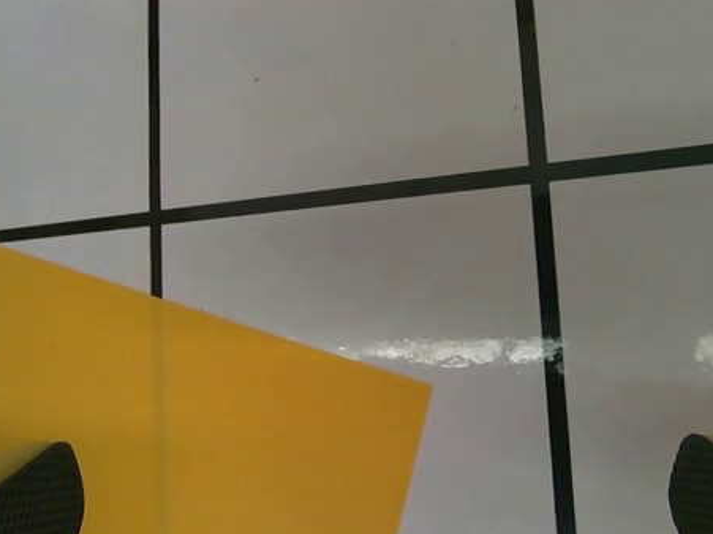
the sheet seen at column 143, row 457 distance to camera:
0.165 m
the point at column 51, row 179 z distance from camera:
0.182 m
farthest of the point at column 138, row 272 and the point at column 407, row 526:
the point at column 138, row 272
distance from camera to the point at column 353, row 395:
0.145 m
